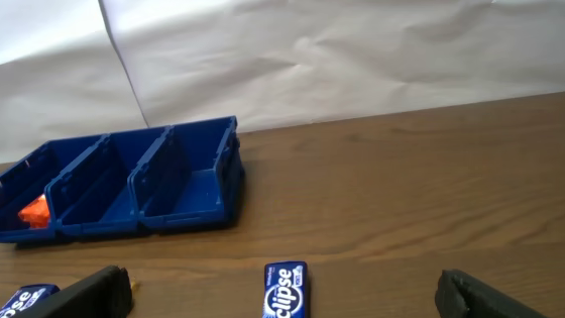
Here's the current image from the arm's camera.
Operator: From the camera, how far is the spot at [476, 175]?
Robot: About 16.1 inches
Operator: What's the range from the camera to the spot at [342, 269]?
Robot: About 12.2 inches
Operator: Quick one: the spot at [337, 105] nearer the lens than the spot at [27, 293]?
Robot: No
